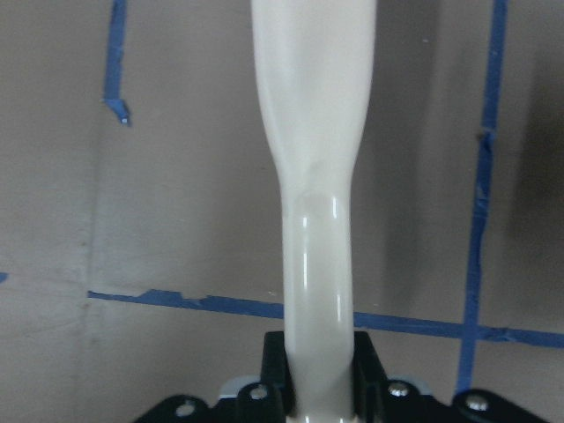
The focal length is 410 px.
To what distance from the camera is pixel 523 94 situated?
0.879 feet

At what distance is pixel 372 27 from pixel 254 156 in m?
0.132

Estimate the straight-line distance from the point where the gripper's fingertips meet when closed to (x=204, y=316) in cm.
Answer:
12.5

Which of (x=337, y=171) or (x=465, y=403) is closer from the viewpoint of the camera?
(x=465, y=403)

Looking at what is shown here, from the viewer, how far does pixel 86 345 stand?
0.266 meters

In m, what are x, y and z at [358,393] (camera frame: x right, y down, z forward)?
(0.025, 0.061, 0.138)

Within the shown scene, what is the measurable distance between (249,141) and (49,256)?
0.149m

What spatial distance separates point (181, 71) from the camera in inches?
10.27

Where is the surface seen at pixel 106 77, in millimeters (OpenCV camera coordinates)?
(-113, -86, 259)

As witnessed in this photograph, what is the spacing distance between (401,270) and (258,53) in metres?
0.178

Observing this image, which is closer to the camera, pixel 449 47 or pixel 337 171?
pixel 337 171

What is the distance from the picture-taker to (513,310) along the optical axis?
0.272 m

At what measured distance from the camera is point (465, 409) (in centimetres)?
10.4

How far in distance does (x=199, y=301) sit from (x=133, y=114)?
0.128 m

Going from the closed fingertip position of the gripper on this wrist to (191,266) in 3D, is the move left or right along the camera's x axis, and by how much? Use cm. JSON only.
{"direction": "left", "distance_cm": 7.3}

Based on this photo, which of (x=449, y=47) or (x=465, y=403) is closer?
(x=465, y=403)

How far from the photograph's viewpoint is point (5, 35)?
0.254m

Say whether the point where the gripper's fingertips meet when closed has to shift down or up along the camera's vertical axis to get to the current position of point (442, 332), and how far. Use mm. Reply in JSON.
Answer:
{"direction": "down", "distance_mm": 22}

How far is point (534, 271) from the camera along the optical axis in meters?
0.272

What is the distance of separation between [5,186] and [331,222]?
0.755 feet

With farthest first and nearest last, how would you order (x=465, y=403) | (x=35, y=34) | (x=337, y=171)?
(x=35, y=34) → (x=337, y=171) → (x=465, y=403)

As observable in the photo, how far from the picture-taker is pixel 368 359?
13.4cm

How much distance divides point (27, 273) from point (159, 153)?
0.115m

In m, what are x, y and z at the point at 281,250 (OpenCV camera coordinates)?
(-0.002, 0.025, 0.268)

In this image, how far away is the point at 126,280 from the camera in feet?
0.870

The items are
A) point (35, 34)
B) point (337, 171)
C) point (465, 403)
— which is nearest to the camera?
point (465, 403)

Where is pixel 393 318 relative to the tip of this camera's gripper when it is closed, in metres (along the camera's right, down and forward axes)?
(0.060, 0.012, 0.110)
